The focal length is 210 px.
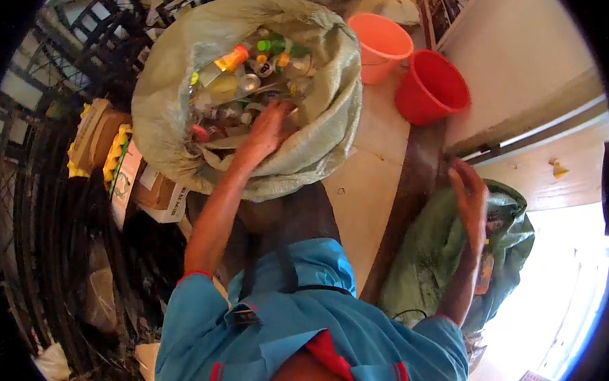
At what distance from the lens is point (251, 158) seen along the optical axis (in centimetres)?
35.5

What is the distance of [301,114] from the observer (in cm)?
39.3

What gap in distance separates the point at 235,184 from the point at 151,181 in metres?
0.44

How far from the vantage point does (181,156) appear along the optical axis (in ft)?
1.29

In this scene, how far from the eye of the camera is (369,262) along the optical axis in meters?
0.79

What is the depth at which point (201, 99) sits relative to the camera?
1.672 ft

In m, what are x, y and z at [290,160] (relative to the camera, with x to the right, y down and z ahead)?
(-0.025, -0.056, 0.389)

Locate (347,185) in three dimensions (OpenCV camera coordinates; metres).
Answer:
(0.175, -0.019, 0.839)

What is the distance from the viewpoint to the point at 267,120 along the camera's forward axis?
1.190ft

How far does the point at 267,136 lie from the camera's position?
358 millimetres

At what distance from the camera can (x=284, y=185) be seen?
18.61 inches

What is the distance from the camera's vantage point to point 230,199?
0.35 m

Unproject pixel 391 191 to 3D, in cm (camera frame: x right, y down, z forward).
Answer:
(37.9, 0.6, 85.0)
